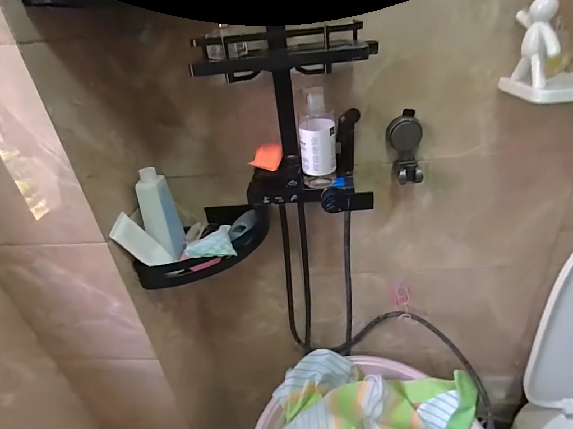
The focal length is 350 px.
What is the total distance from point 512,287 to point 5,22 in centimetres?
115.2

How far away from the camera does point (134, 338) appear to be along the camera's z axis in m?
0.721

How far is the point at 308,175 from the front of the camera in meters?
0.669

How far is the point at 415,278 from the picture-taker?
2.992ft

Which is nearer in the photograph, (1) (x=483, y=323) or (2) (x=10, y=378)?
(2) (x=10, y=378)

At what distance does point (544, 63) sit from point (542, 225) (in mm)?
435

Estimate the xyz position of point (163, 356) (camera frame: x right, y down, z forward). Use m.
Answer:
(-0.266, 0.308, 0.759)

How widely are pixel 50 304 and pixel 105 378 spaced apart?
23.3 centimetres

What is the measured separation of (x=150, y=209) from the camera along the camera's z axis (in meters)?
0.667

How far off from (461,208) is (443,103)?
234mm

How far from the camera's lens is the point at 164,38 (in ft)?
2.165

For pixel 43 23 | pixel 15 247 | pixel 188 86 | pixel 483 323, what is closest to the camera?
pixel 43 23

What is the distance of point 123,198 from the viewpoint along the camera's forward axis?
640 mm

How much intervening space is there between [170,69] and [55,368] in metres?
0.688

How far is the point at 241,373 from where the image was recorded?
1152 mm

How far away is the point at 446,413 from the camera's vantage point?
844 millimetres

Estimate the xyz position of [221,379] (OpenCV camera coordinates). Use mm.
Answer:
(-205, 518, 1098)

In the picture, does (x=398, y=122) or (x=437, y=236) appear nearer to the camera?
(x=398, y=122)

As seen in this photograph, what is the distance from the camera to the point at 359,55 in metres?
0.517

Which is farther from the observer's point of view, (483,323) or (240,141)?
(483,323)

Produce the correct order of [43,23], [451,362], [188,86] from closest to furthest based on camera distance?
1. [43,23]
2. [188,86]
3. [451,362]

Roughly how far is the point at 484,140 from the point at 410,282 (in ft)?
1.321

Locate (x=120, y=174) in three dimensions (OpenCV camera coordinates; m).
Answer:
(-0.302, -0.073, 0.635)
